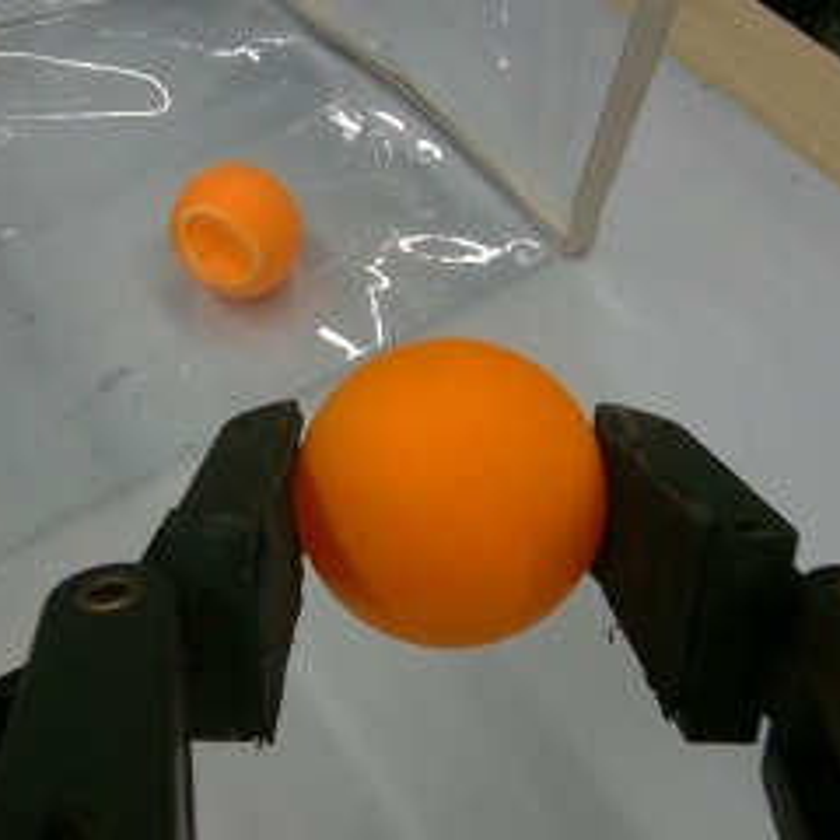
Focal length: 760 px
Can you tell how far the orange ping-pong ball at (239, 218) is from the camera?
21.5 centimeters.
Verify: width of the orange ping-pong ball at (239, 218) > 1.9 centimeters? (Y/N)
Y.
